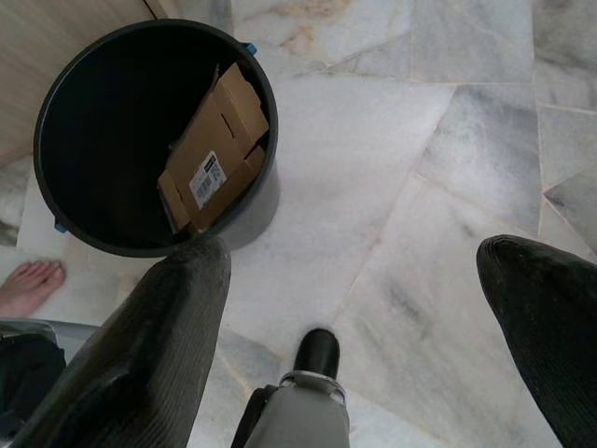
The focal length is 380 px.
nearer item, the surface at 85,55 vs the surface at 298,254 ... the surface at 85,55
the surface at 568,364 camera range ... 6.8 cm
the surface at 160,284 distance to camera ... 6.9 cm
